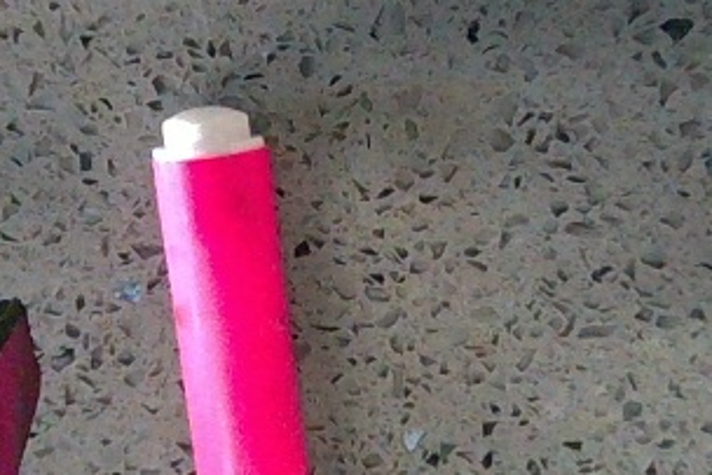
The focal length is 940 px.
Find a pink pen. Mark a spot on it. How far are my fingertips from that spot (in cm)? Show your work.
Where the fingertips would meet: pixel (397, 333), depth: about 10.0 cm
Pink pen: pixel (216, 195), depth: about 11.7 cm
Ahead = object depth - fingertip depth = 11.7 - 10.0 = 1.7 cm
Right of the fingertips: about -2.1 cm
Down from the fingertips: about -1.4 cm
Distance = sqrt(ahead^2 + right^2 + down^2) = sqrt(1.7^2 + (-2.1)^2 + (-1.4)^2) = 3.0 cm
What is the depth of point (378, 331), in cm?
12.7
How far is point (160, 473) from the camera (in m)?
0.13
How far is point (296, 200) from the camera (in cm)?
12.8
